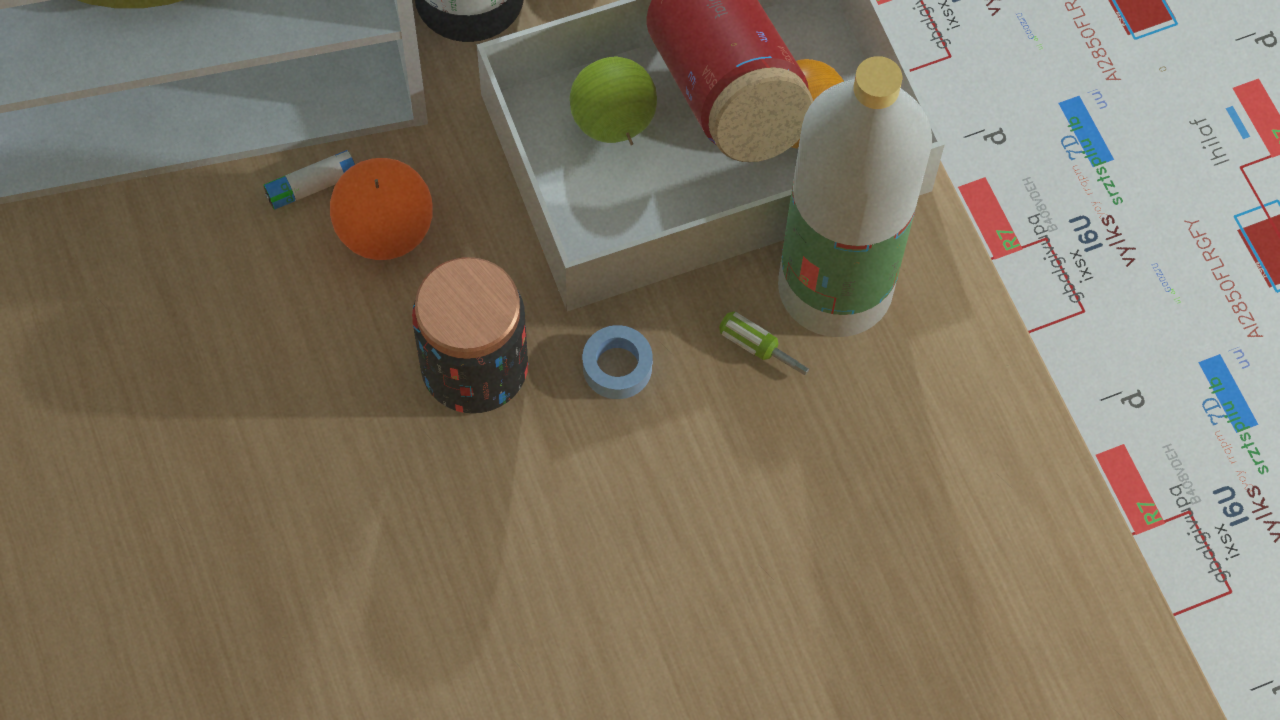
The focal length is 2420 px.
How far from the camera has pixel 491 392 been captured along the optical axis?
1.76m

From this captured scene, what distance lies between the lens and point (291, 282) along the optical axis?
183.6 centimetres

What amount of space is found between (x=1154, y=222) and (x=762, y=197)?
824mm

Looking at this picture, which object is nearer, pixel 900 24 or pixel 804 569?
pixel 804 569

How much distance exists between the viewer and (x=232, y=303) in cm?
182.8

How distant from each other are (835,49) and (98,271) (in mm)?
599

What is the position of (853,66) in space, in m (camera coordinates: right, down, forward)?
(0.169, -0.232, 1.915)

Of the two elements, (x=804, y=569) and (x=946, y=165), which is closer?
(x=804, y=569)

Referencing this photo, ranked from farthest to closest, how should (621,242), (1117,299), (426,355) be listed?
(1117,299)
(621,242)
(426,355)

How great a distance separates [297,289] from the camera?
1.83 meters

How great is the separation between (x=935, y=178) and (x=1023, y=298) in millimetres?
691

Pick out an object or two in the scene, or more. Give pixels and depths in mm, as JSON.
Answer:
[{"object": "bottle", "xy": [853, 201], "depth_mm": 1624}]

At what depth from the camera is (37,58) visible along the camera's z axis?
5.737 ft

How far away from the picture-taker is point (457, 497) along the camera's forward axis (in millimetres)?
1768

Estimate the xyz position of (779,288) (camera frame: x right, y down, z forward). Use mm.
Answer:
(106, -54, 1834)

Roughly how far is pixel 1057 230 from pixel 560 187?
2.783 feet

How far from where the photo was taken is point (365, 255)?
1.81 meters

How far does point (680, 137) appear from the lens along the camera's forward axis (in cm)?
188.8
